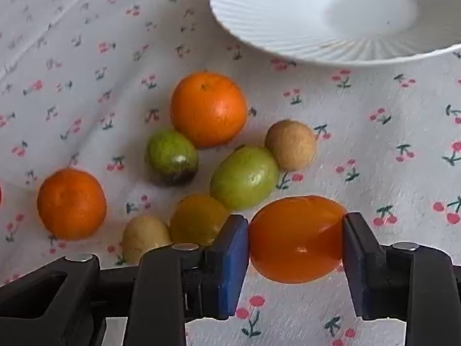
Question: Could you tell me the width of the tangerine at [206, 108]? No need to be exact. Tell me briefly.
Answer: Side to side, the width of the tangerine at [206, 108] is about 0.04 metres.

